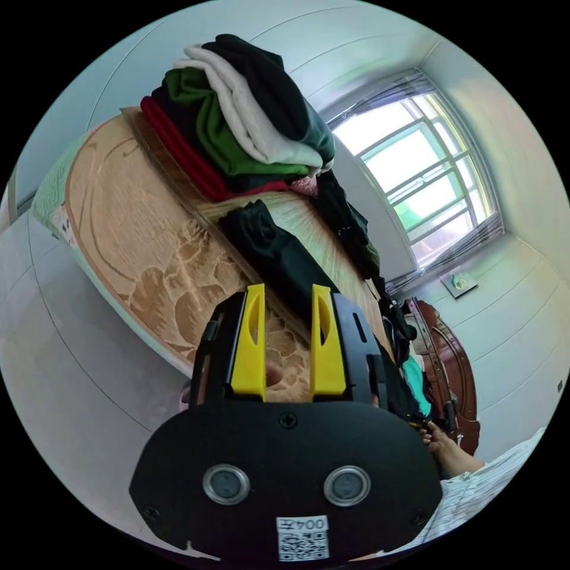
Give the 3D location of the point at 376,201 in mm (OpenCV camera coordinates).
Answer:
(1382, -1395, 2169)

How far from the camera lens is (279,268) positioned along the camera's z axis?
0.267 meters

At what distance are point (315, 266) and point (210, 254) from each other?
0.231 m

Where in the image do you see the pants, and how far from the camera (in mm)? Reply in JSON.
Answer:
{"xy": [279, 255], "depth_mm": 281}

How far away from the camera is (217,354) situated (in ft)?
0.241

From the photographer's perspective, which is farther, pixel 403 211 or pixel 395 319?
pixel 403 211

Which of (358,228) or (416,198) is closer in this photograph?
(358,228)

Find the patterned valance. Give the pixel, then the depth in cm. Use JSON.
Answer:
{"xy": [160, 279], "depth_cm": 20.9}

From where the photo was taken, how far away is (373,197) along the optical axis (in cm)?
215.6

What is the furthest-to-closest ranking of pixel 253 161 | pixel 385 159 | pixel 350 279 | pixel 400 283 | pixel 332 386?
1. pixel 400 283
2. pixel 385 159
3. pixel 350 279
4. pixel 253 161
5. pixel 332 386

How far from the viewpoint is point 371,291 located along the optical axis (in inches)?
41.02

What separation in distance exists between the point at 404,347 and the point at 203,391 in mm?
1238

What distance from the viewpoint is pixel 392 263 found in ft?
8.268

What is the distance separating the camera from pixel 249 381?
0.064 metres

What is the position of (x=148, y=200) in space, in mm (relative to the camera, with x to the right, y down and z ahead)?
(-214, -140, 182)

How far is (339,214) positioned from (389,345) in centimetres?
80.8

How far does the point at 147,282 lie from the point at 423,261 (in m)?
3.477

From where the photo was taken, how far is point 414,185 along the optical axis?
6.180 feet

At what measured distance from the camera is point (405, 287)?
2.529m
